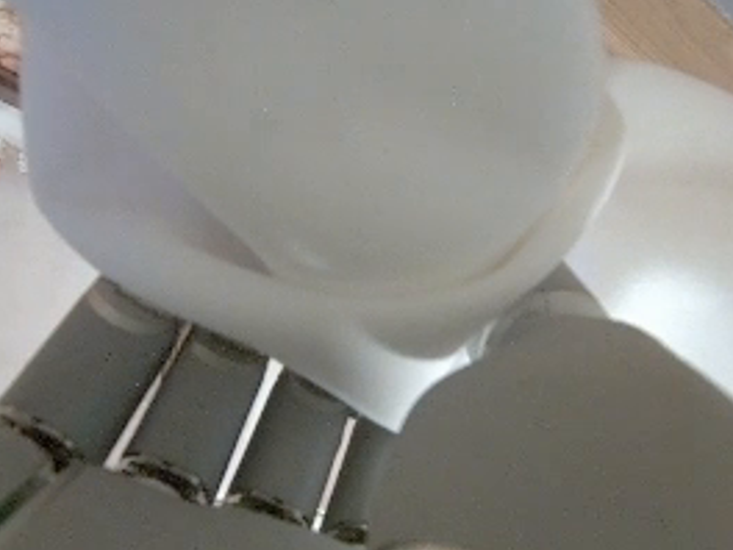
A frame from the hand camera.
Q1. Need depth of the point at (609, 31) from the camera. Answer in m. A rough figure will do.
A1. approx. 0.48 m

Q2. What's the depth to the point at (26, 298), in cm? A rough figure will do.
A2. approx. 45 cm

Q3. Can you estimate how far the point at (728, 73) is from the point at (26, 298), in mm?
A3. approx. 529 mm

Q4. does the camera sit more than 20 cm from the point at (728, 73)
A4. yes

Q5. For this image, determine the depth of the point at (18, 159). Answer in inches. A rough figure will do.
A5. approx. 17 in

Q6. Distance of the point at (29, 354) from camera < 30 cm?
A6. no

